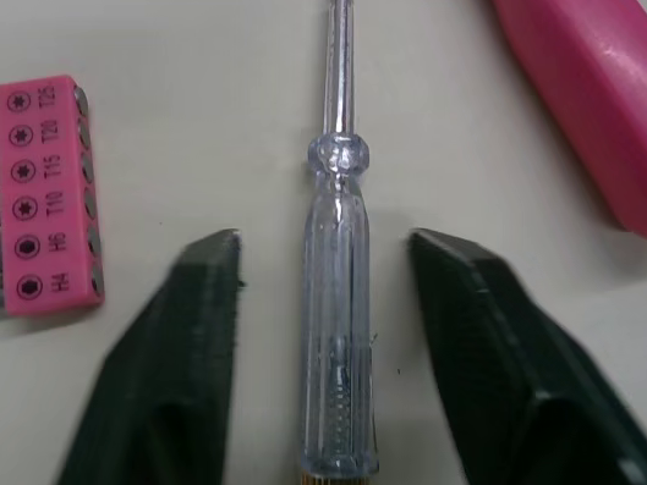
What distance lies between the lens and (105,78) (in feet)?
0.349

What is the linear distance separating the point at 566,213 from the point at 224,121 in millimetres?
75

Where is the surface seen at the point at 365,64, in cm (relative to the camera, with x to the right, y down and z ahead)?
(0.9, -4.1, 10.9)

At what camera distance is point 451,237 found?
0.343 feet

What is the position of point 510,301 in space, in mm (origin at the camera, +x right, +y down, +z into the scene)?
(29, 9, 75)

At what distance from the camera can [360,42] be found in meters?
0.110

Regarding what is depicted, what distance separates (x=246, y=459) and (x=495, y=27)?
0.107m

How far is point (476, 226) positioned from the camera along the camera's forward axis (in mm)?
98

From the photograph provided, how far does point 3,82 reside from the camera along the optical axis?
104mm

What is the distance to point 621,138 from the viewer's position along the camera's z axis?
0.304 ft

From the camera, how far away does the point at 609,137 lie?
94 millimetres

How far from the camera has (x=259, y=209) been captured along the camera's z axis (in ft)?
0.327

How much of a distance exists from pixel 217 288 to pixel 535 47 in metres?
0.084

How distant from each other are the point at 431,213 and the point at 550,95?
0.037 m

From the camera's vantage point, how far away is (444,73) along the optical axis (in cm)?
10.8

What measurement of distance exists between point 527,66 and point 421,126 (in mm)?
28

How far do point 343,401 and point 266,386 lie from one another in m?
0.016

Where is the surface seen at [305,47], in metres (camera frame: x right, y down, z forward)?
(-0.004, -0.046, 0.110)
